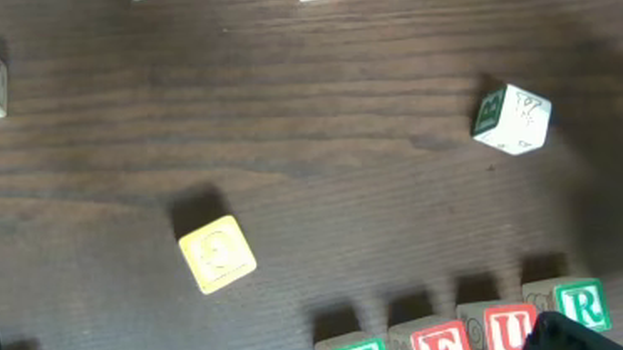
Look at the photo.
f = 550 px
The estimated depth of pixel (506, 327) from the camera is 303 millimeters.
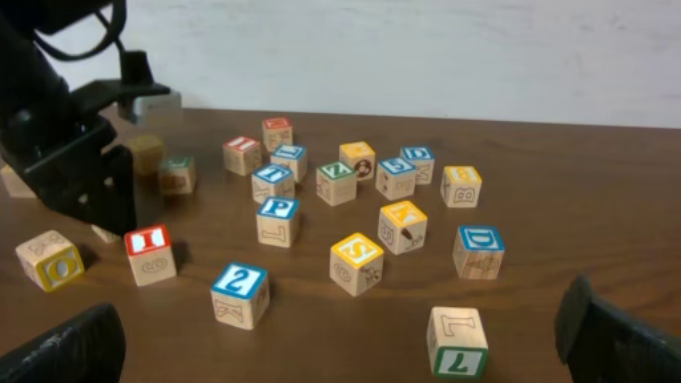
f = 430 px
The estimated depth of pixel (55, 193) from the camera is 292 millimeters.
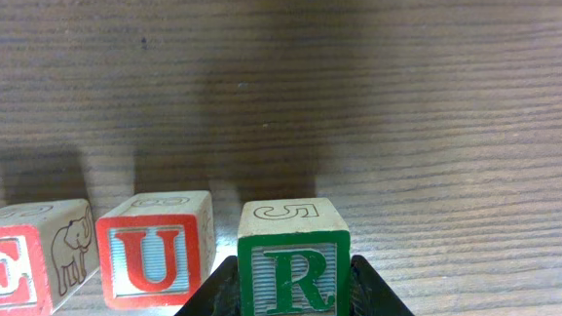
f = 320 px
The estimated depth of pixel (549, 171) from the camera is 135 millimeters.
